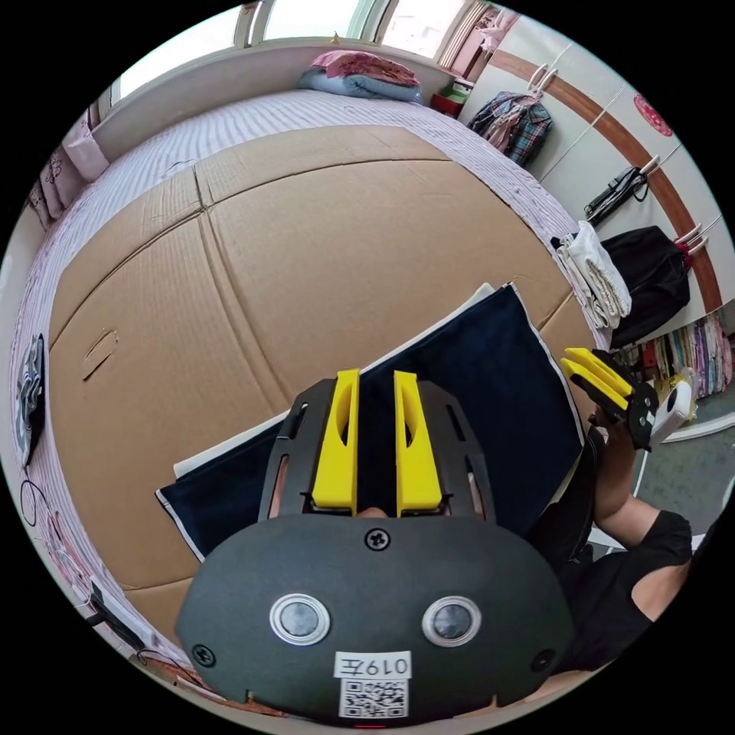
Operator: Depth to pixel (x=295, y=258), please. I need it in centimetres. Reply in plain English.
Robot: Seen from the camera, pixel (x=295, y=258) lies at a depth of 34.7 centimetres.
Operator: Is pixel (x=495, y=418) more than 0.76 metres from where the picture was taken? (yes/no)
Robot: No
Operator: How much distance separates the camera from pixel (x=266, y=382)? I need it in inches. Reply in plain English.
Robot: The camera is separated from pixel (x=266, y=382) by 11.6 inches.
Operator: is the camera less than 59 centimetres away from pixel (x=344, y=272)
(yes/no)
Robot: Yes
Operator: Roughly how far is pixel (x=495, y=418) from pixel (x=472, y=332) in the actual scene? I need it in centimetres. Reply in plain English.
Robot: Straight-line distance, pixel (x=495, y=418) to pixel (x=472, y=332): 15.5 centimetres.
